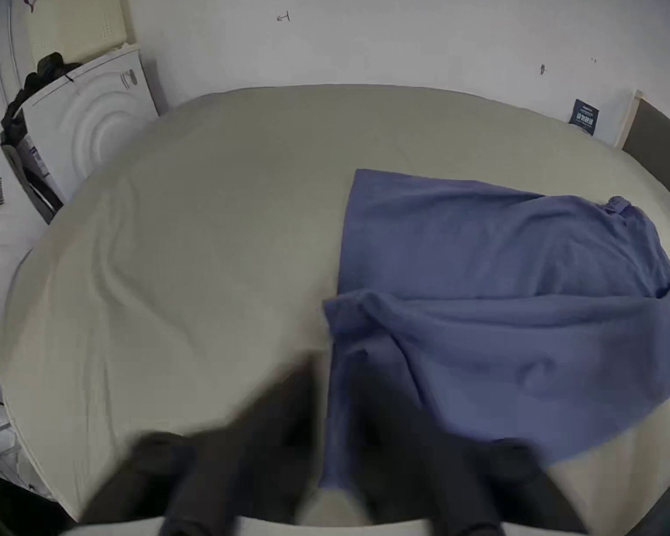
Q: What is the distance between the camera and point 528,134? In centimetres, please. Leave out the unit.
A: 42.3
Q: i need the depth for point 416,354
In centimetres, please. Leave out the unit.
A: 16.0
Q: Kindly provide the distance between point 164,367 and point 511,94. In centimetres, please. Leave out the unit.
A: 119.2
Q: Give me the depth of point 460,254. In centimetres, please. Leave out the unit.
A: 20.5
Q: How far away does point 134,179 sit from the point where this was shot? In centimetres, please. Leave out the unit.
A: 36.6
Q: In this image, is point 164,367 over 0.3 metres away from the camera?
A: No.
